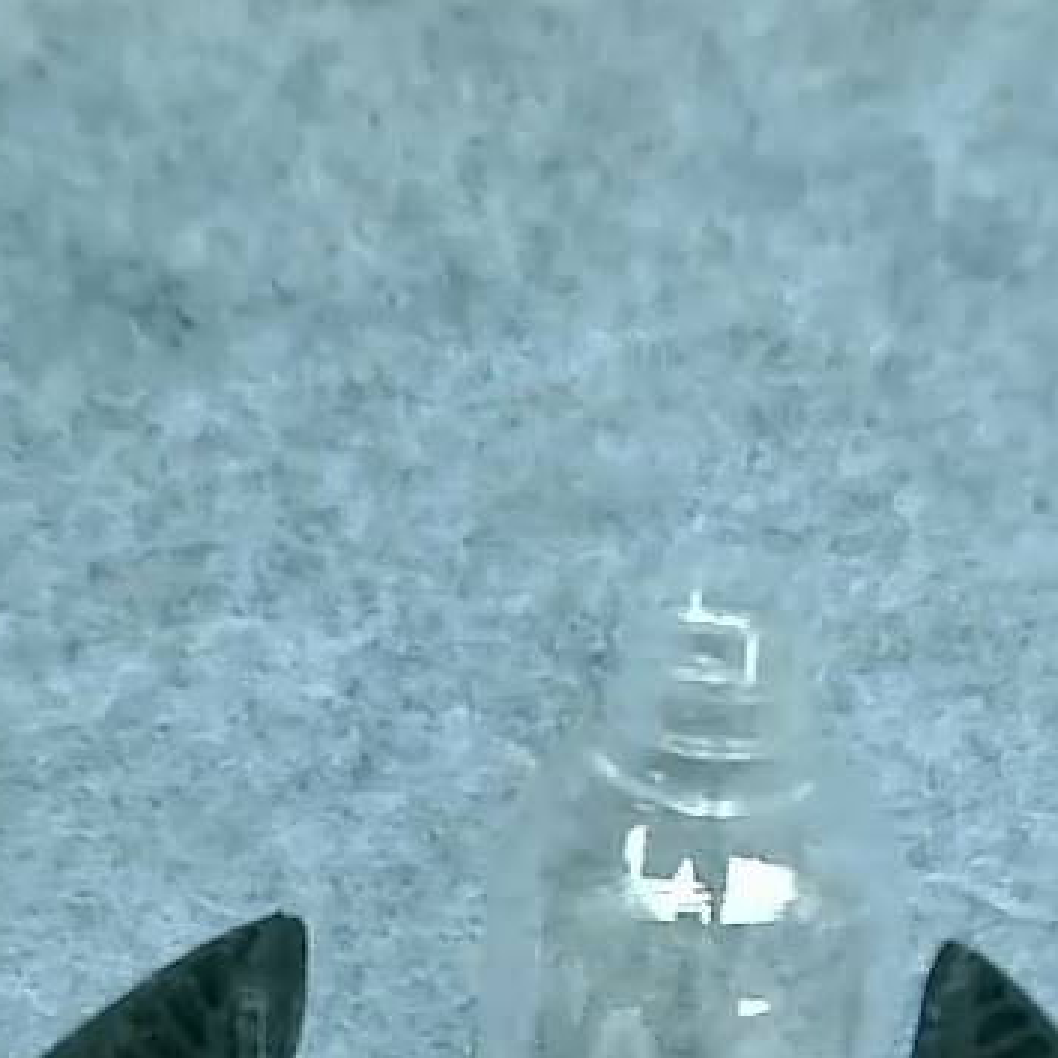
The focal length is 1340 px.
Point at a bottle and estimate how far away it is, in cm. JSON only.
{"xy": [694, 922], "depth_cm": 15.1}
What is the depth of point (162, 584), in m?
0.146
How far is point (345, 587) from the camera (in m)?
0.146
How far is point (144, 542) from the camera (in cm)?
14.4
